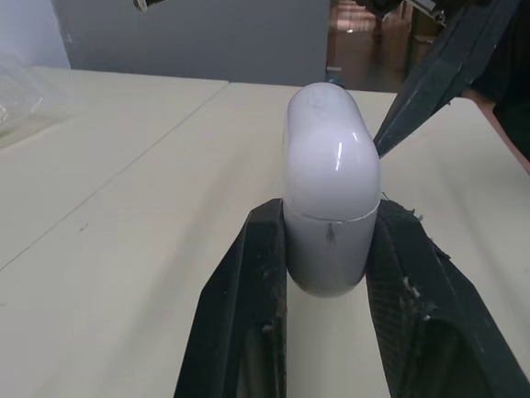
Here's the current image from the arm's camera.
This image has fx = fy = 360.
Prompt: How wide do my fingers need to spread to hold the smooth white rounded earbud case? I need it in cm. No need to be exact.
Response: roughly 2 cm

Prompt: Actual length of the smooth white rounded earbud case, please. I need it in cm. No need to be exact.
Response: I make the smooth white rounded earbud case about 5 cm.

